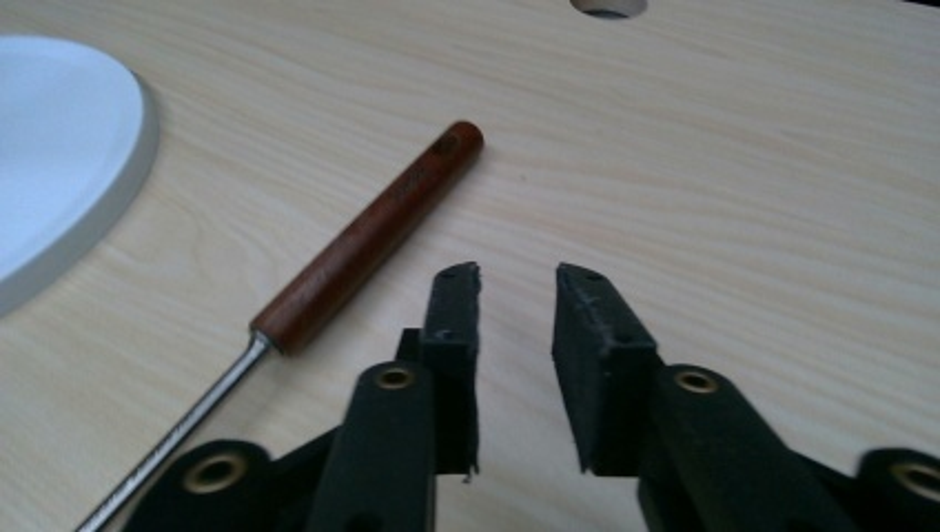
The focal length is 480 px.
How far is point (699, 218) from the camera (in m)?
0.20
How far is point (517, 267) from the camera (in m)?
0.19
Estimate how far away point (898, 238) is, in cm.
19.1
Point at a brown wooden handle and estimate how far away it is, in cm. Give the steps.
Position in the image: (315, 293)
Opposite edges: (354, 219), (389, 253)
Size in the image = sqrt((389 - 354)^2 + (253 - 219)^2) = 49 px
Real size ≈ 1.8 cm
Distance from the camera = focal length * real size / size in the image = 480 * 1.8 / 49 = 17.6 cm
